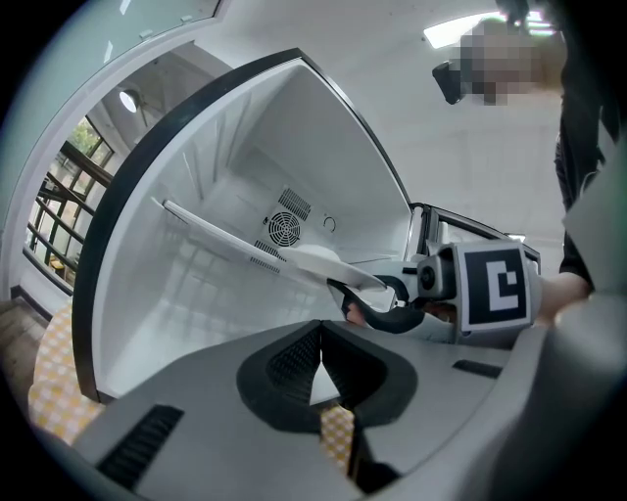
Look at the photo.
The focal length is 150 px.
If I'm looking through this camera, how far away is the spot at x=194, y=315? Its depth is about 8.8 in.
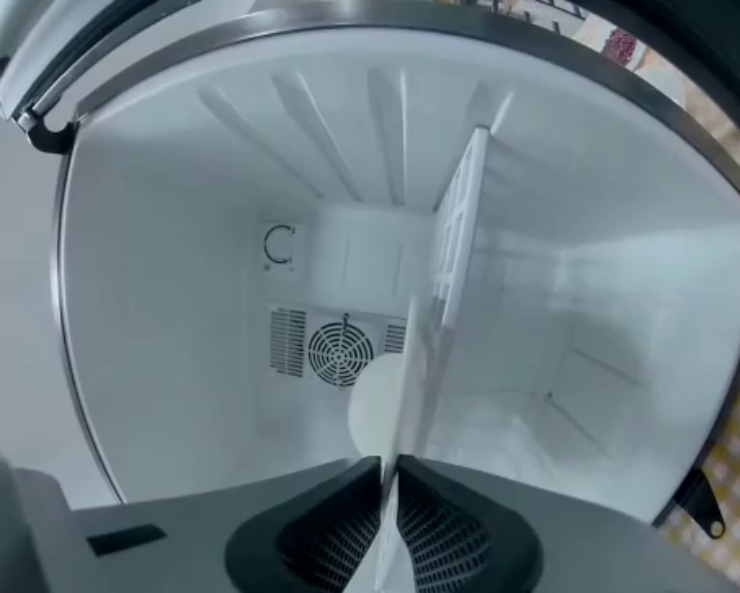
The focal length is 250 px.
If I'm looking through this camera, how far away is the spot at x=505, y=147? Its depth is about 4.2 in.
